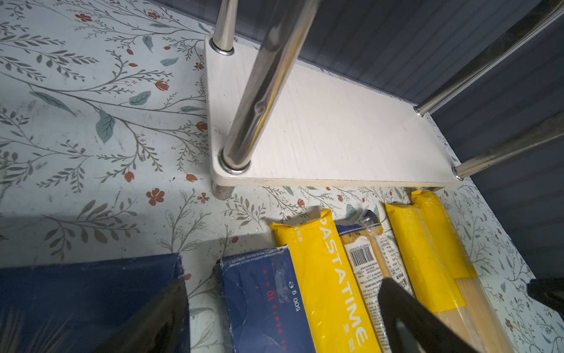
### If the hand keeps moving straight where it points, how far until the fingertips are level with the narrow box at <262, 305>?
4.2 cm

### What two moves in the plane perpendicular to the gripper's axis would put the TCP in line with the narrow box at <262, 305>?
1.5 cm to the left, then 7.6 cm down

